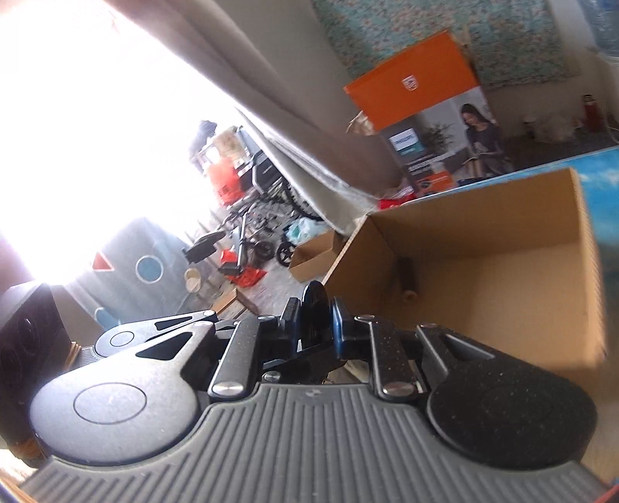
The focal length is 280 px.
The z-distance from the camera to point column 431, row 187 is 110.7 centimeters.
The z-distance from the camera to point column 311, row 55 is 138.8 centimeters.
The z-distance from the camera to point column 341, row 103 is 148.1 centimeters.
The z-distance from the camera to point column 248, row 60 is 121.6 centimeters.
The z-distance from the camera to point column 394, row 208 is 40.4 centimeters.
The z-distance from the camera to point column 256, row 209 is 190.7 centimeters.
